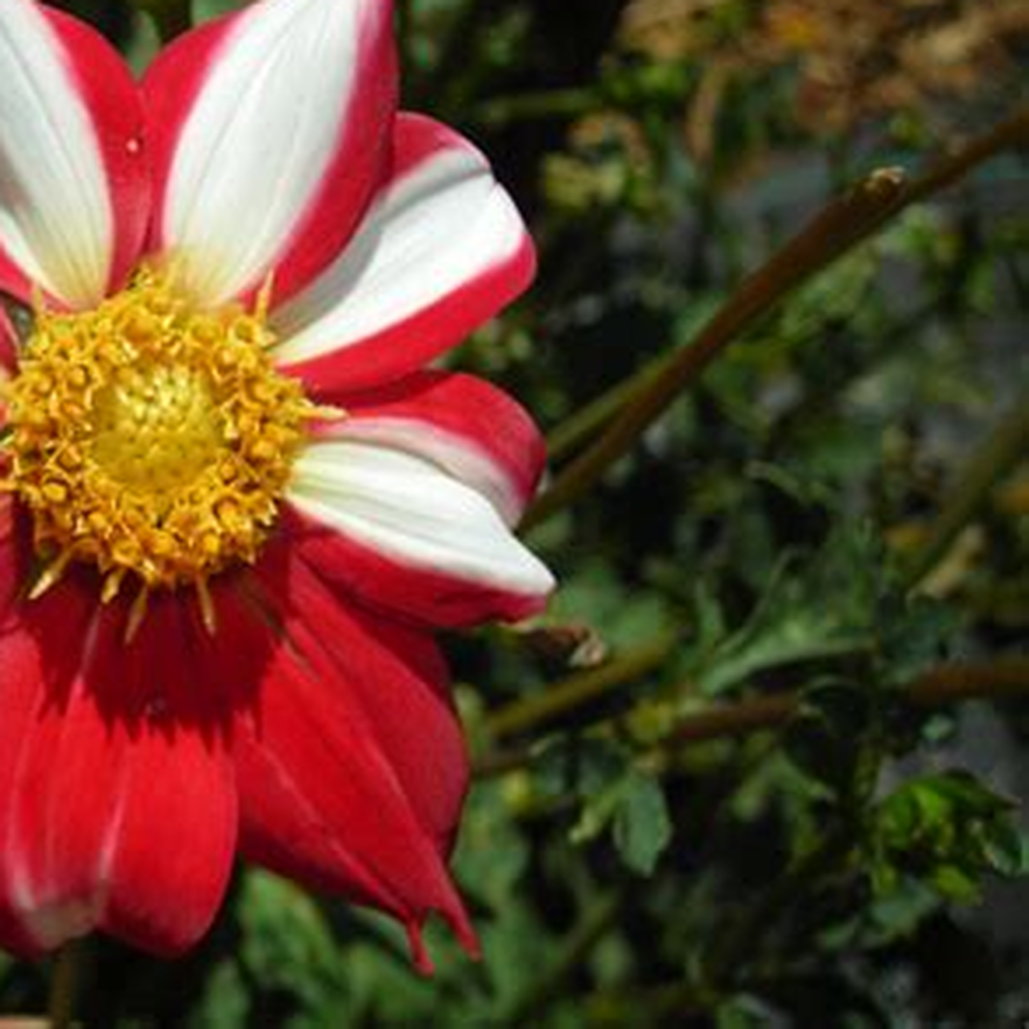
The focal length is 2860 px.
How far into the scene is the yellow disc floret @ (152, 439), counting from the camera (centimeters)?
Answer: 25.8
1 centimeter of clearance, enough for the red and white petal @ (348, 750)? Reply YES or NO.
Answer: NO.
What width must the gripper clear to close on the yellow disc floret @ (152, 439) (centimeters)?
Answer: 2.8
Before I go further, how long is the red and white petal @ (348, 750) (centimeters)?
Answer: 3.9
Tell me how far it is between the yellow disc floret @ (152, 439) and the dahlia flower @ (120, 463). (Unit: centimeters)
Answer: 0.4
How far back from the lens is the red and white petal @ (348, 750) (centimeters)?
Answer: 25.3
